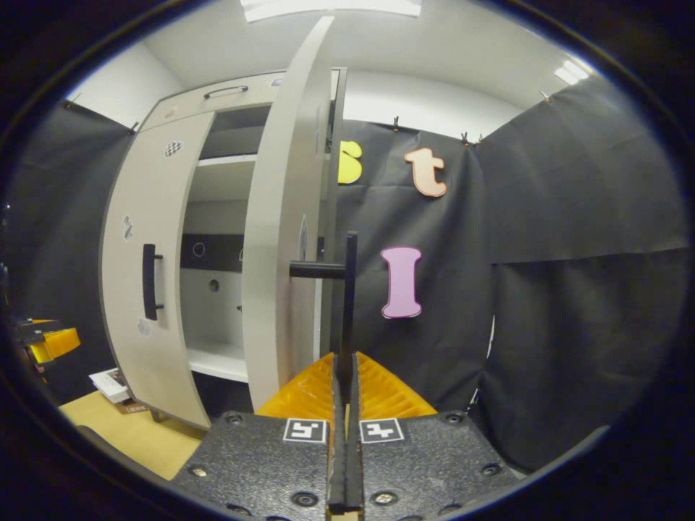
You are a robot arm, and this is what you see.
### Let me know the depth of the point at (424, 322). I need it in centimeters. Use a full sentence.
The camera sees the point at (424, 322) at a depth of 51.0 cm.

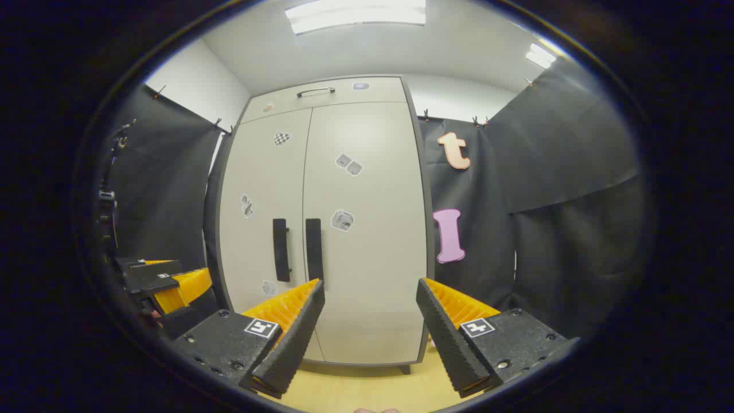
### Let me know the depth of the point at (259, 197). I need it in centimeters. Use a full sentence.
The camera sees the point at (259, 197) at a depth of 35.9 cm.

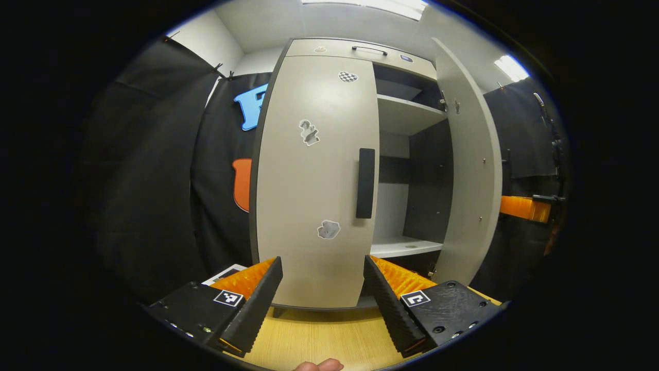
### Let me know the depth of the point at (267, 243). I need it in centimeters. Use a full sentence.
The camera sees the point at (267, 243) at a depth of 31.6 cm.

